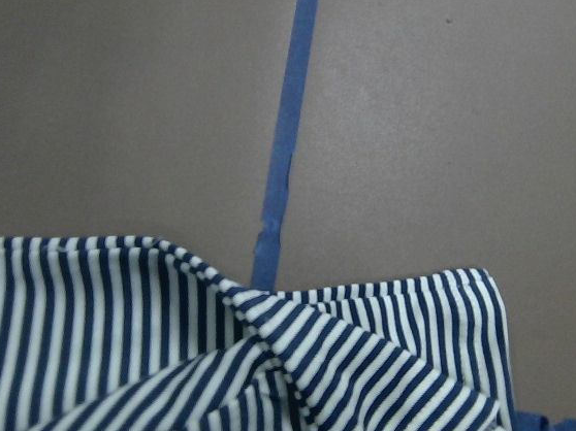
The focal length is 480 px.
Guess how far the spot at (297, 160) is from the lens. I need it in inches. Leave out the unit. 8
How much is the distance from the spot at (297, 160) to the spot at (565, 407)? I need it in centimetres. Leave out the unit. 16
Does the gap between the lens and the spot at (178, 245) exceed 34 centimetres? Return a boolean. False
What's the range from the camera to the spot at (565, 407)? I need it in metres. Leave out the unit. 0.21
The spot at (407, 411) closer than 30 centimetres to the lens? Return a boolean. True
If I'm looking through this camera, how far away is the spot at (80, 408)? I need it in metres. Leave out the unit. 0.16
